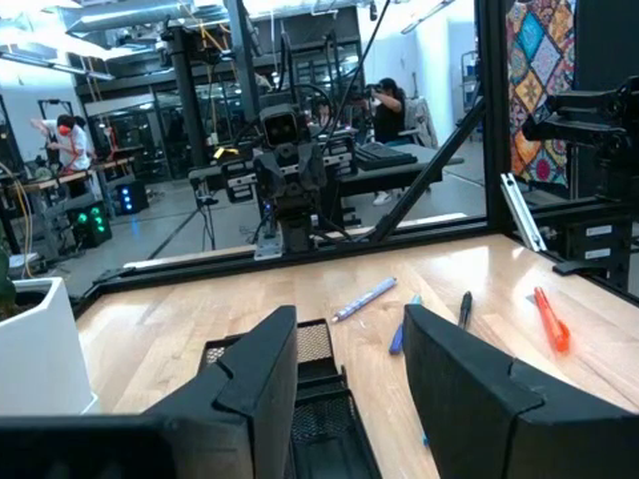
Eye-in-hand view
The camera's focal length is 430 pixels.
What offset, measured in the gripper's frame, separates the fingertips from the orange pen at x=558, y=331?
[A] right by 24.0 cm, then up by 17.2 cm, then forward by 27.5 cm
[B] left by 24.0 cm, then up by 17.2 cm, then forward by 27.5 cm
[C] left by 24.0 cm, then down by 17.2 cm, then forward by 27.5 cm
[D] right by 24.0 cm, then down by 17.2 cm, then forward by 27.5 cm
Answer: [D] right by 24.0 cm, then down by 17.2 cm, then forward by 27.5 cm
